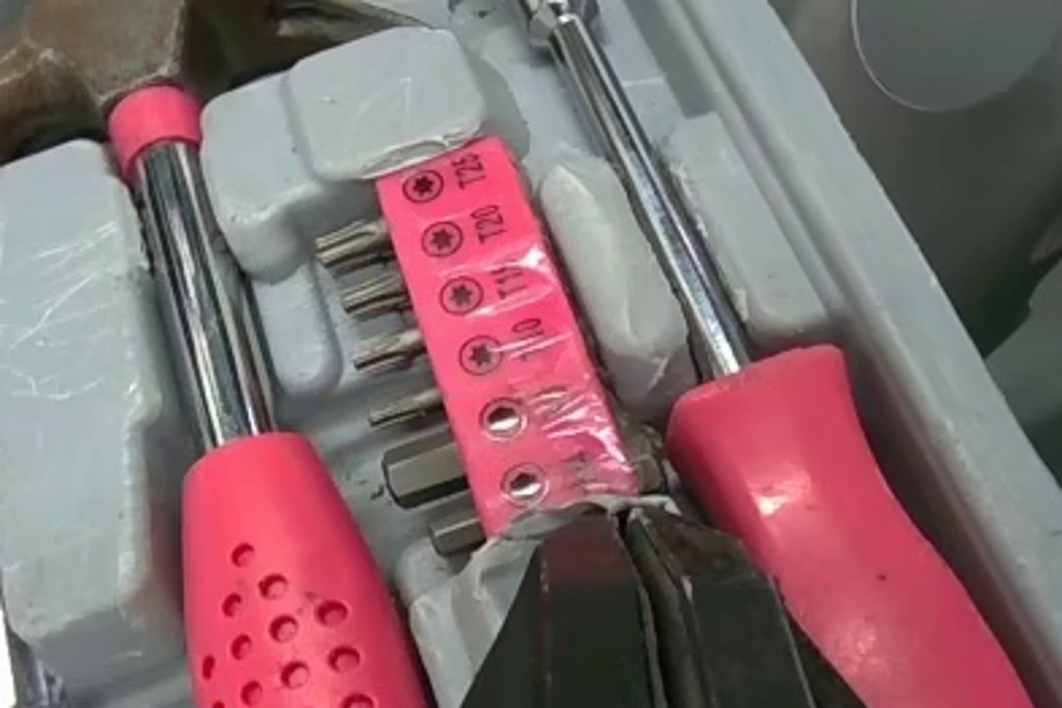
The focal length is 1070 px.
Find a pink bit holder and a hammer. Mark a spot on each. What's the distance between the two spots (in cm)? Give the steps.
Pink bit holder: at (479, 317), depth ≈ 10.8 cm
Hammer: at (128, 47), depth ≈ 12.9 cm
Gap across the image ≈ 5.7 cm
Depth gap = 12.9 - 10.8 = 2.1 cm
Total distance = √(gap across the image² + depth gap²) = √(5.7² + 2.1²) = 6.1 cm
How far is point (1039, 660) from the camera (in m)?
0.092
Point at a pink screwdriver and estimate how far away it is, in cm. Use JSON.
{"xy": [882, 549], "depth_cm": 9.2}
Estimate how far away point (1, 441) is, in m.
0.110
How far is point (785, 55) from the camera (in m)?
0.118
